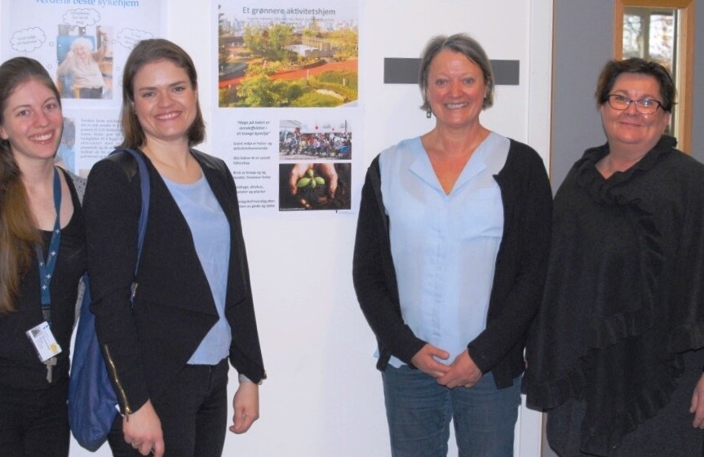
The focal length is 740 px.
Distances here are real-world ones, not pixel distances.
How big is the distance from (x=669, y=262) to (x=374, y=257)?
0.79m

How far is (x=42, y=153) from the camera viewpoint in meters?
1.79

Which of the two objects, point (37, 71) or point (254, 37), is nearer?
point (37, 71)

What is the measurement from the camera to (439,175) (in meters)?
2.07

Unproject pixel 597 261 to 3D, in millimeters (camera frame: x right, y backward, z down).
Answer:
(653, -1964, 88)

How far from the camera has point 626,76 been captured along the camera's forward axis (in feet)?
6.61

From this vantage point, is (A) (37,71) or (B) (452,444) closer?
(A) (37,71)

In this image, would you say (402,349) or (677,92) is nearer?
(402,349)

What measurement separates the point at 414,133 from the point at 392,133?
77 millimetres

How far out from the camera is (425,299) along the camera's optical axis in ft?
6.64

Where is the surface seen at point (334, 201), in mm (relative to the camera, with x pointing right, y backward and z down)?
(-60, -2459, -91)

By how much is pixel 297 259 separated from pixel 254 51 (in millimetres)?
691

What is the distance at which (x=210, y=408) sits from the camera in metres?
1.83

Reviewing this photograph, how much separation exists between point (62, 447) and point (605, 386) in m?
1.40

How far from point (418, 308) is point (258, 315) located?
647 millimetres

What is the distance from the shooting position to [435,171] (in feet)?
6.81

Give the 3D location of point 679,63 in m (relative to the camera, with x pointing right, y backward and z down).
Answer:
(1.14, -2.57, -0.58)

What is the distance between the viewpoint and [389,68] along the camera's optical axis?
95.7 inches

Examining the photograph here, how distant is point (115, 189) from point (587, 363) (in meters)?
1.31

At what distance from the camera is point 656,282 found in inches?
76.2

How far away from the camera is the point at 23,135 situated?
177 cm
